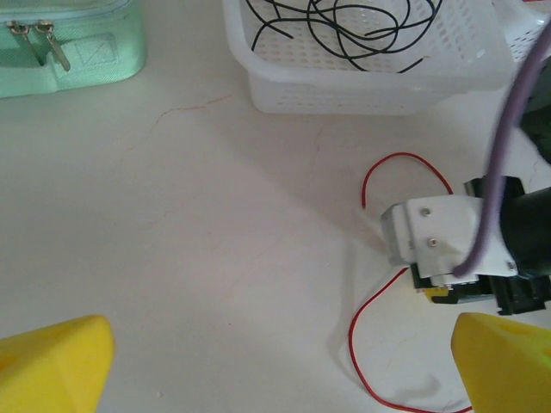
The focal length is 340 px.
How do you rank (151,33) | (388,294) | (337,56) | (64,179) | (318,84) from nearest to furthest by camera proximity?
1. (318,84)
2. (64,179)
3. (388,294)
4. (151,33)
5. (337,56)

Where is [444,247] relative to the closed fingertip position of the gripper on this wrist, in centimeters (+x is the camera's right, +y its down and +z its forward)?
(10.3, -0.9, 11.6)

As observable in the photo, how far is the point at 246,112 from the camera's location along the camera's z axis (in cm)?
35.0

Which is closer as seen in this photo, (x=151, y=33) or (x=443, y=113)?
(x=151, y=33)

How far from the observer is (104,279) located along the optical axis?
10.60 inches

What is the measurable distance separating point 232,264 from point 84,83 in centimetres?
21.5

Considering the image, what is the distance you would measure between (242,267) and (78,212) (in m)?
0.145

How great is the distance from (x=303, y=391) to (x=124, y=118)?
0.290 m

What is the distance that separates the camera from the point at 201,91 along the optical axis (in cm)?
34.6

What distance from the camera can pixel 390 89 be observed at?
268 mm

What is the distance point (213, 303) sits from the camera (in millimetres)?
282

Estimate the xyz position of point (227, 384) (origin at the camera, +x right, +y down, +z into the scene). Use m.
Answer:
(-0.038, 0.140, 0.264)

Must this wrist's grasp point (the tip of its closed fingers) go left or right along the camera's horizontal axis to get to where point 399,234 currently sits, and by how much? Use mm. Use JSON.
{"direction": "right", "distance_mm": 80}

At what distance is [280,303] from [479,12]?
342 millimetres

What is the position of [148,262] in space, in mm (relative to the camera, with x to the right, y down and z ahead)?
(-106, 47, 281)

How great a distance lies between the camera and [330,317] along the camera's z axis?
300mm

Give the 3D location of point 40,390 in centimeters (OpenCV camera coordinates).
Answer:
(-4.8, 3.7, 6.8)

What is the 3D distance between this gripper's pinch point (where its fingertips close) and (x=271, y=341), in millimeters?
204

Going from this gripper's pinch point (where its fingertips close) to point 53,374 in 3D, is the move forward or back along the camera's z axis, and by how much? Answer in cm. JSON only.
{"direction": "back", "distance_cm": 2.1}

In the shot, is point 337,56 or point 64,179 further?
point 337,56

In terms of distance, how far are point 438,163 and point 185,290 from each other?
0.305 metres

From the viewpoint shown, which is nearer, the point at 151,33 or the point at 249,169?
the point at 249,169

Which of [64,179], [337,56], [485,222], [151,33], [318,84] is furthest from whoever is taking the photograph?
[337,56]

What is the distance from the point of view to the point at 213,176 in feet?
1.046

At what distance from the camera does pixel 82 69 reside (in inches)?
11.53

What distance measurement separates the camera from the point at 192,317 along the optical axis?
0.275 meters

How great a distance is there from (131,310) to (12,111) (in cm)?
20.7
